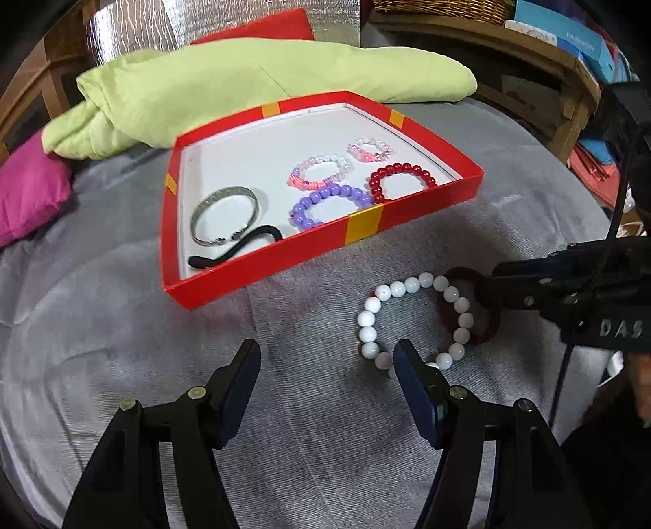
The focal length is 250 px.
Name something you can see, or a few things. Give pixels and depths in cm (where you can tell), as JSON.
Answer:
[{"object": "white bead bracelet", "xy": [368, 318]}, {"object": "shallow box", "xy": [411, 206], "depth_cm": 16.8}, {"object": "grey-covered table", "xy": [122, 326], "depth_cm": 14.7}]

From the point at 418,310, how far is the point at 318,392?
0.250 ft

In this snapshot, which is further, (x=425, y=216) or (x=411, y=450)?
(x=425, y=216)

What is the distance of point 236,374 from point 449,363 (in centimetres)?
10.7

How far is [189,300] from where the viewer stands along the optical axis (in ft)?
0.485

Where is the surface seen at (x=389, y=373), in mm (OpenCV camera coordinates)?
(35, 51, 126)

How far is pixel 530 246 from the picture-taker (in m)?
0.167

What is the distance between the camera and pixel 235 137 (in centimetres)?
28.4

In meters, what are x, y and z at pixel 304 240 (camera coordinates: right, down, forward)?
(-0.012, -0.023, 0.149)

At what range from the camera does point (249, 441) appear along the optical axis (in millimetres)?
110

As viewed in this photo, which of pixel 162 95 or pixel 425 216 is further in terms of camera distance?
pixel 162 95

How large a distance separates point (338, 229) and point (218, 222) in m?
0.107

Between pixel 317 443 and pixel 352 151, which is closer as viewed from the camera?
pixel 317 443

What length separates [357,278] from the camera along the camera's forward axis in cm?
15.9

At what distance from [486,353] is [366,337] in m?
0.079

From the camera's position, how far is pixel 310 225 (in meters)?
0.177

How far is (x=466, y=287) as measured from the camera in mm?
151

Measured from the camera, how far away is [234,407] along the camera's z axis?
7.6cm
